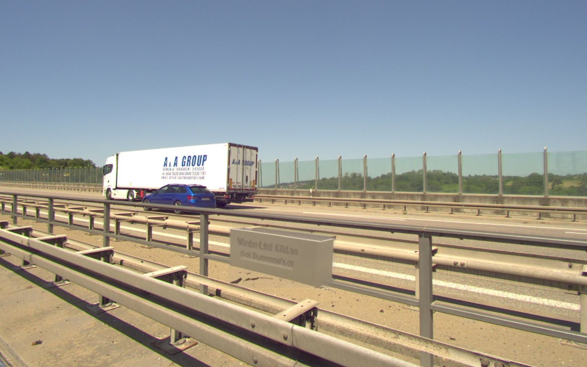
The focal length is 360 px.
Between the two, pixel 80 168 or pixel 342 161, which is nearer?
pixel 342 161

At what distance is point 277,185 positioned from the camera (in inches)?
851

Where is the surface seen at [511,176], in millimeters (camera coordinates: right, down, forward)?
(11690, -376, 20432)

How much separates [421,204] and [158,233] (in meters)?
16.3

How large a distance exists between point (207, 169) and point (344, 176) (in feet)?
32.9

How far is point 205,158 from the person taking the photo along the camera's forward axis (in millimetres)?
22657

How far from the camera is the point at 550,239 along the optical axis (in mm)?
11118

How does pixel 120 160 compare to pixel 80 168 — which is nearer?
pixel 120 160

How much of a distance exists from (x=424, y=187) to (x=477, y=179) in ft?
9.82

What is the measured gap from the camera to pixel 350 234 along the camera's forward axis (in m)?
11.3

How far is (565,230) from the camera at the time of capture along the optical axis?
14.6 m

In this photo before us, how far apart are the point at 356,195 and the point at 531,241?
1513 cm

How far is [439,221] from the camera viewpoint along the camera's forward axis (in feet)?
57.1

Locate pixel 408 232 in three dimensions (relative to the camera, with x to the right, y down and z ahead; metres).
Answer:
(3.71, 1.55, 12.10)

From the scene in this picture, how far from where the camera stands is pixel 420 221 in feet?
56.0

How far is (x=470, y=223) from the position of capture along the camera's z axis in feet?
55.0

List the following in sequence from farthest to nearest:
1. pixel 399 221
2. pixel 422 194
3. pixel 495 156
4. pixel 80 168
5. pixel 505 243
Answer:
pixel 80 168
pixel 422 194
pixel 495 156
pixel 399 221
pixel 505 243

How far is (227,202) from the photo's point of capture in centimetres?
1502

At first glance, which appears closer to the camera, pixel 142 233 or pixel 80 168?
pixel 142 233

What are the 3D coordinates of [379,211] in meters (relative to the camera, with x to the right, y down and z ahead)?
(5.22, 1.67, 22.77)

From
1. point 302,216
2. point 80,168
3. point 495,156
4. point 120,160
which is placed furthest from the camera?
point 80,168

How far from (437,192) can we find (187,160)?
15892 millimetres

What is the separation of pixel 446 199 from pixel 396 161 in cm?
374
